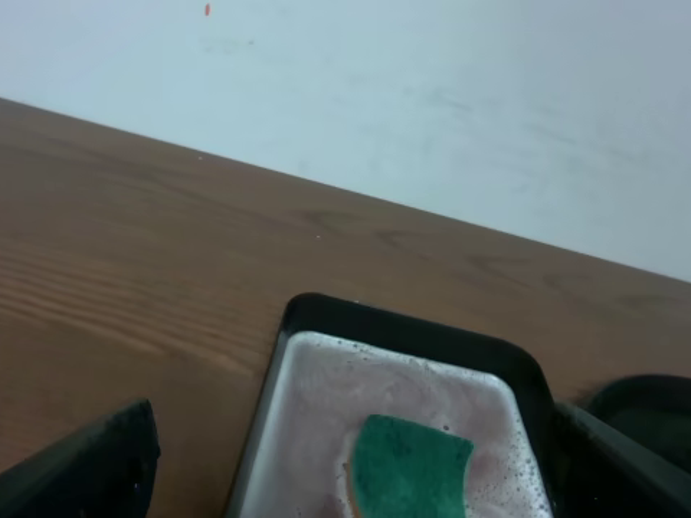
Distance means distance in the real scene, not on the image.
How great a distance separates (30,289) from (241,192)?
0.242 meters

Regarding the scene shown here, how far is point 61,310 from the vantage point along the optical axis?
0.315 meters

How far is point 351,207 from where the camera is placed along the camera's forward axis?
56.1 centimetres

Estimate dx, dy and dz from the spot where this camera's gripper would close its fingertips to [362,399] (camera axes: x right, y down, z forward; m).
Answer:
(0.011, 0.058, 0.211)

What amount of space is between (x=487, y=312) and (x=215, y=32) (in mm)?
412

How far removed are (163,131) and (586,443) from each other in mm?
587

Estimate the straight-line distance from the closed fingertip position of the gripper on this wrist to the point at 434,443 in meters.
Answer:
0.182

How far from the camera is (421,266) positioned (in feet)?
1.592

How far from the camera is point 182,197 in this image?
0.481 meters

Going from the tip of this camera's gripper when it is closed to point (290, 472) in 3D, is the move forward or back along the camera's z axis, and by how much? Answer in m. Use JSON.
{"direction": "forward", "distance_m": 0.155}

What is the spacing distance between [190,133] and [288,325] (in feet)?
1.124

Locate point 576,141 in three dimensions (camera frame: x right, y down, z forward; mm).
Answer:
(274, -139, 549)

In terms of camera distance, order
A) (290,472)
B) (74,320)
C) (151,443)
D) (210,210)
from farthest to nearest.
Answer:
1. (210,210)
2. (74,320)
3. (290,472)
4. (151,443)

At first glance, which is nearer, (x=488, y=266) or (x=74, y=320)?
(x=74, y=320)

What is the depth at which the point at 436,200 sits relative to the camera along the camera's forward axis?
59.6 centimetres

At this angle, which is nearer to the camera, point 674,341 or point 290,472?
point 290,472

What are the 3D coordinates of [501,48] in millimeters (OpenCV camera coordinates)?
(170, -229, 503)

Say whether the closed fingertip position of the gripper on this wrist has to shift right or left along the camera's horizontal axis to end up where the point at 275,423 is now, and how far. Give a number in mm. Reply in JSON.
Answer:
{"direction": "left", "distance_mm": 41}

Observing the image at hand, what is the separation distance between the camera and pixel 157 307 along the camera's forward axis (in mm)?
341

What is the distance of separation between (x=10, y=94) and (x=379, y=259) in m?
0.483

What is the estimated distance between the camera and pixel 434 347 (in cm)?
34.1

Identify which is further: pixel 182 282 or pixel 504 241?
pixel 504 241

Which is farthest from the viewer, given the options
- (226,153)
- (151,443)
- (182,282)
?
(226,153)

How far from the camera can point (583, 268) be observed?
1.924 ft

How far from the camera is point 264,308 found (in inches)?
14.53

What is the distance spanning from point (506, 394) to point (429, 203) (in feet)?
1.025

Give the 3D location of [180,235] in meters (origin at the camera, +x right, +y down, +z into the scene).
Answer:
(-0.149, -0.021, 0.424)
